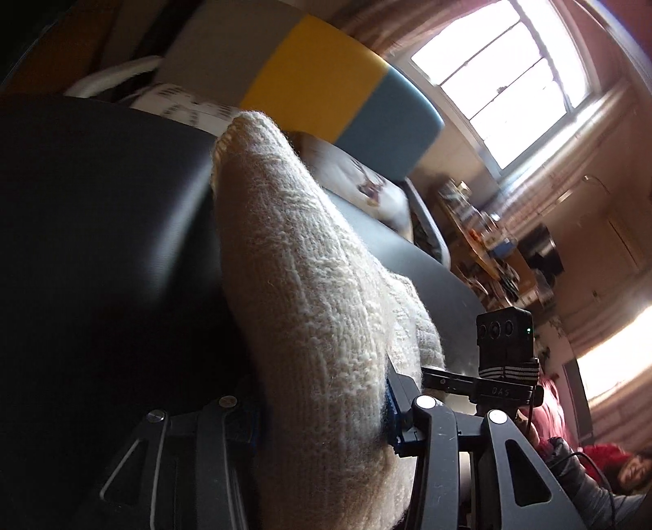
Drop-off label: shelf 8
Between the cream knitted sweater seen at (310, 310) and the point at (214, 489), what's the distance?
0.067 m
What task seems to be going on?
A gripper seems to be handling a cream knitted item on a black surface.
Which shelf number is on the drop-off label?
The drop-off label says shelf 8.
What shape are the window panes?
Roughly rectangular
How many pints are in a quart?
There are 2 pints in a quart.
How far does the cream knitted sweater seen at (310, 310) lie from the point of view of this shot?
0.090 m
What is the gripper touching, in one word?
Knitwear
